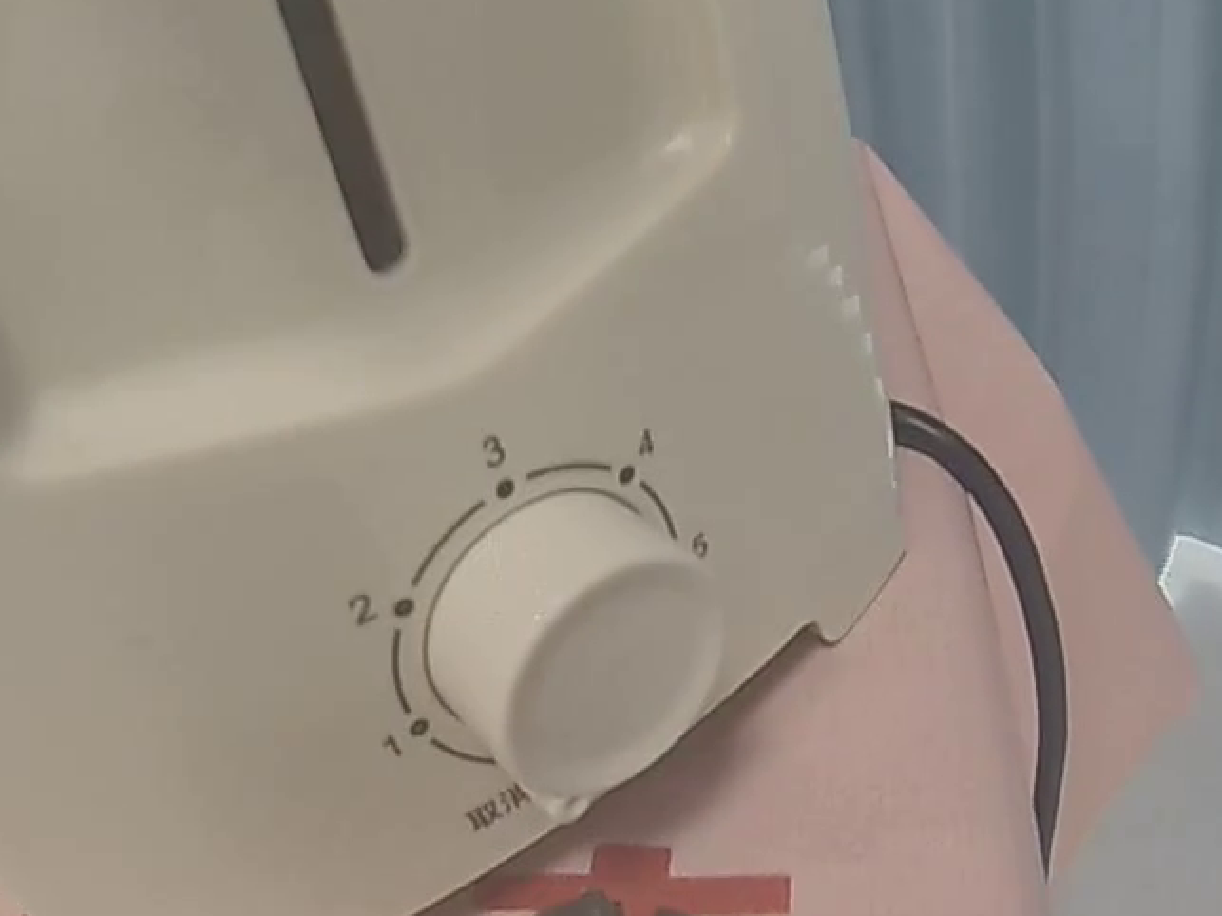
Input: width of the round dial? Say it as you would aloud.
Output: three centimetres
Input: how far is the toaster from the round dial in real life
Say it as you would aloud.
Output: six centimetres
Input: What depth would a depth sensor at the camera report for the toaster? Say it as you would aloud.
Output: seven centimetres
